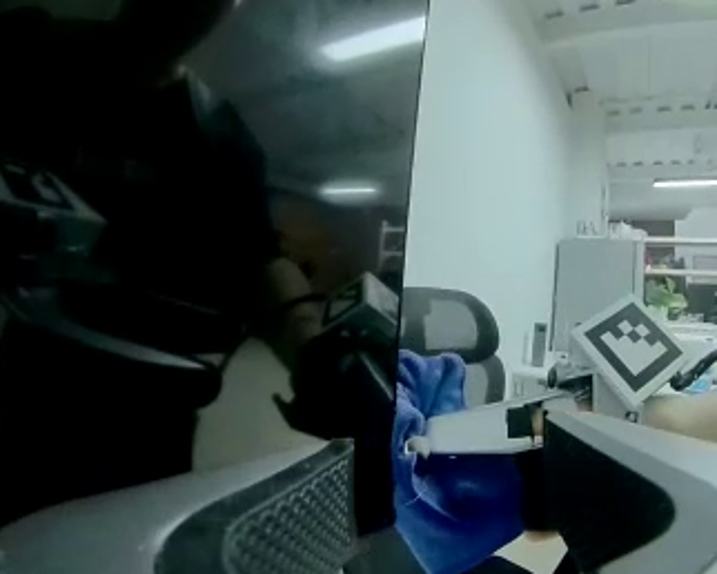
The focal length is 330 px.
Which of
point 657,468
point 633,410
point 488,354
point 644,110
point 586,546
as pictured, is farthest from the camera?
point 644,110

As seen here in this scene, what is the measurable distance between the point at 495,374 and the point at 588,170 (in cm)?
235.5

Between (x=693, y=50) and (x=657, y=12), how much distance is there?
2.051ft

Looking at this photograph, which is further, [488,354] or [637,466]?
[488,354]

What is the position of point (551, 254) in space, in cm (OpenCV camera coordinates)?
(115.9, -19.0, 179.9)

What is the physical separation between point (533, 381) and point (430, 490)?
4.580 feet

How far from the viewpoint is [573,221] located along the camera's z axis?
2.17 m

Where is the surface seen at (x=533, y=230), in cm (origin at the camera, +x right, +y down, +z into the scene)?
(89.0, -29.2, 154.4)

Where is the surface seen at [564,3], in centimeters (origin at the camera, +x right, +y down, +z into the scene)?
(113.1, -173.0, 134.7)

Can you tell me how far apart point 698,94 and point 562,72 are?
4.228 ft

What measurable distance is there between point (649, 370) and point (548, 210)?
6.260 ft

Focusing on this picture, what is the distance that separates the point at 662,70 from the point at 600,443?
308.7 centimetres

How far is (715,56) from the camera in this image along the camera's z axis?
1.14 m

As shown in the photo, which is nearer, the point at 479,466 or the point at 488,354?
the point at 479,466

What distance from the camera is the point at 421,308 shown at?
70.5cm

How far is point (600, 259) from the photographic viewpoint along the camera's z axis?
5.404 ft

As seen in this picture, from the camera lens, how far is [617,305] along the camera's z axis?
18.5 centimetres

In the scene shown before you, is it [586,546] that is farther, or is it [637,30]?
[637,30]

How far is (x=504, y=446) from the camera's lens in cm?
17.5

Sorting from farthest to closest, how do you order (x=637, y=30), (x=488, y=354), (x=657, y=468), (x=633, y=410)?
(x=637, y=30), (x=488, y=354), (x=633, y=410), (x=657, y=468)

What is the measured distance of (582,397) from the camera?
0.566 feet

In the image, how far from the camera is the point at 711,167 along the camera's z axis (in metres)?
2.55

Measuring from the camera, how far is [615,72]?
5.816ft
